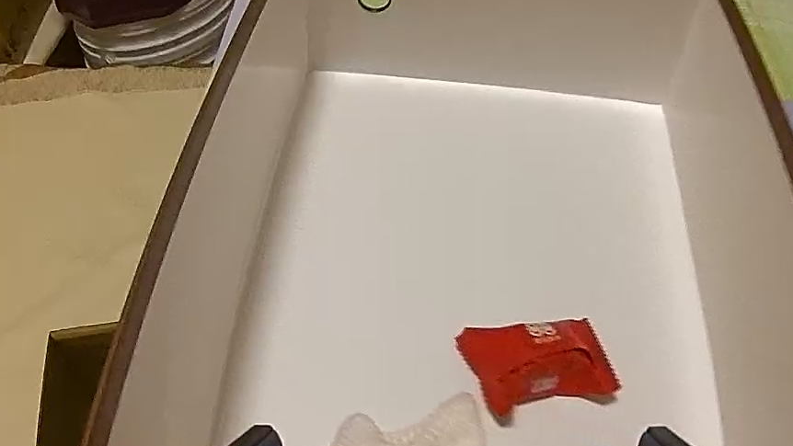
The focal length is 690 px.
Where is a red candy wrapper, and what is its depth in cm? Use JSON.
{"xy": [526, 361], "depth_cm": 29.9}
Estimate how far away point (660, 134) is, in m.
0.425
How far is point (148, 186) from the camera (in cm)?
72.2
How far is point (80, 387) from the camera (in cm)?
48.7
